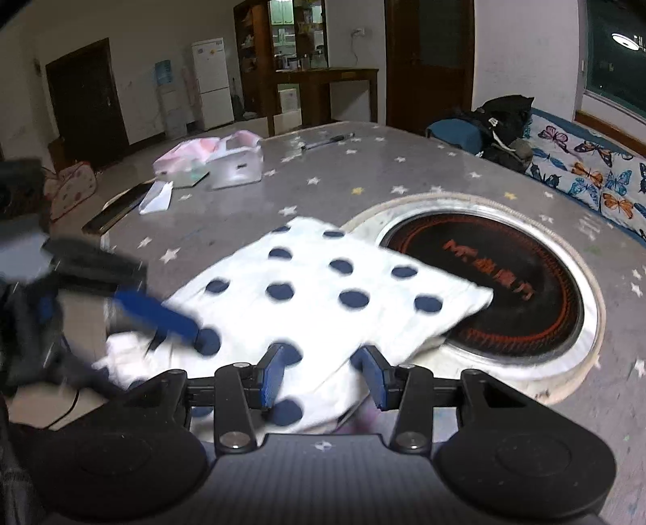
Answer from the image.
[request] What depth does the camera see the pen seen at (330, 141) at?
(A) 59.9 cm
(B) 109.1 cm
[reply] (A) 59.9 cm
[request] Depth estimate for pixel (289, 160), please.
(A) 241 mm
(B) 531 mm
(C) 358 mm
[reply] (B) 531 mm
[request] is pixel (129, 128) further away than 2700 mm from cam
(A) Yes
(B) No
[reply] (A) Yes
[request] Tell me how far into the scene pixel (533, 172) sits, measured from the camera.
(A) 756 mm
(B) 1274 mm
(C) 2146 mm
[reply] (B) 1274 mm
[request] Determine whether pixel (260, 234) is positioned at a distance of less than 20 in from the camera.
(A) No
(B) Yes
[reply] (B) Yes
